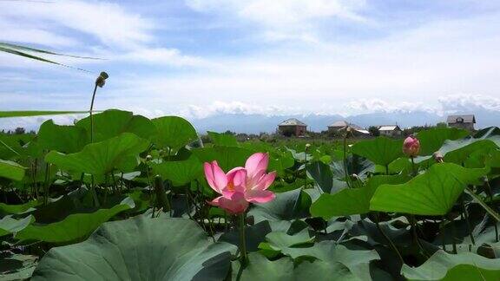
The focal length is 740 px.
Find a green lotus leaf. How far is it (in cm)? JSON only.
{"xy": [426, 191], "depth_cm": 243.2}
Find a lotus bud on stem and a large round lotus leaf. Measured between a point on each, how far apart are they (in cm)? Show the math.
Lotus bud on stem: at (100, 85), depth ≈ 311.6 cm
Large round lotus leaf: at (72, 225), depth ≈ 253.9 cm
Offset in the image plane ≈ 52.9 cm
Depth offset = 311.6 - 253.9 = 57.7 cm
Distance = √(offset in the image plane² + depth offset²) = √(52.9² + 57.7²) = 78.3 cm
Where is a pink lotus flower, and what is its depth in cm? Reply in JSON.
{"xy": [241, 184], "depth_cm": 221.5}
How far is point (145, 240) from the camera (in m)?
2.37
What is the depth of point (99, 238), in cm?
237.3
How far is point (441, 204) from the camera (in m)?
2.52
